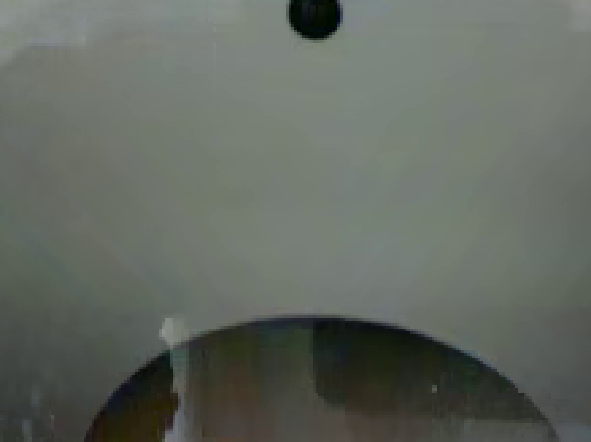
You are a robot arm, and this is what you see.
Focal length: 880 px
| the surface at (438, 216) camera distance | 7 cm |
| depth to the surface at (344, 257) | 7 cm |
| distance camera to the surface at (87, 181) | 7 cm |
